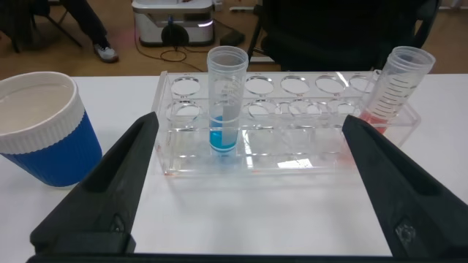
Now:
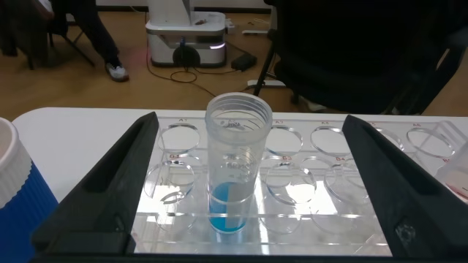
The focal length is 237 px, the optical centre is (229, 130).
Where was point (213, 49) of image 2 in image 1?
[201, 27]
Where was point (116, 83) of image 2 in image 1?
[106, 64]
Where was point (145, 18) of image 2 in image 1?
out of view
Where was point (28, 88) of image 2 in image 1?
[16, 72]
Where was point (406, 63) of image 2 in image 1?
[379, 33]
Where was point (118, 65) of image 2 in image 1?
[107, 46]
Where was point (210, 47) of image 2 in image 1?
[198, 25]
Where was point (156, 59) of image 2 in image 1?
[144, 39]
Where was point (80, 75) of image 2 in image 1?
[69, 57]
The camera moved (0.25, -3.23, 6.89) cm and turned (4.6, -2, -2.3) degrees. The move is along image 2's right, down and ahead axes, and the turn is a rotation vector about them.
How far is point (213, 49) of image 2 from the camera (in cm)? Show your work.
In image 1: (201, 27)
Lens distortion: small
With the camera's turn undone = (201, 27) rotated by (-4.6, 2, 2.3) degrees = (214, 48)
Shift in x = 214 - 213 = 1 px, too small to triangulate
Depth by eye: about 172.9 cm
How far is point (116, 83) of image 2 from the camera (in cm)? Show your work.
In image 1: (106, 64)
Lens distortion: small
With the camera's turn undone = (106, 64) rotated by (-4.6, 2, 2.3) degrees = (121, 81)
Shift in x = 121 - 116 = 5 px, too small to triangulate
Depth by eye: about 162.4 cm
